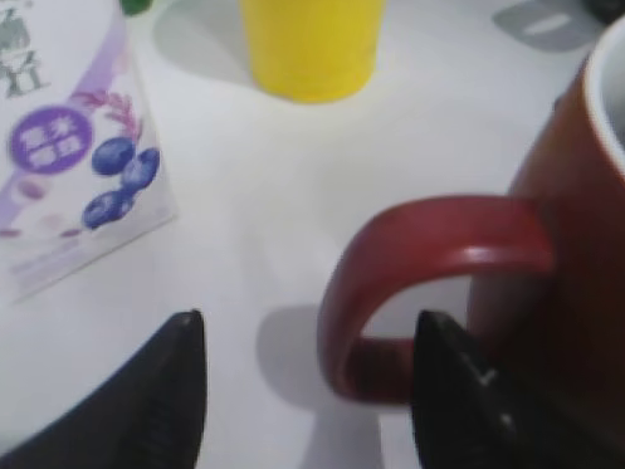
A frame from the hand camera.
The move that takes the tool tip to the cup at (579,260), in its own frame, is four centimetres to the right, three centimetres up and one centimetre back.
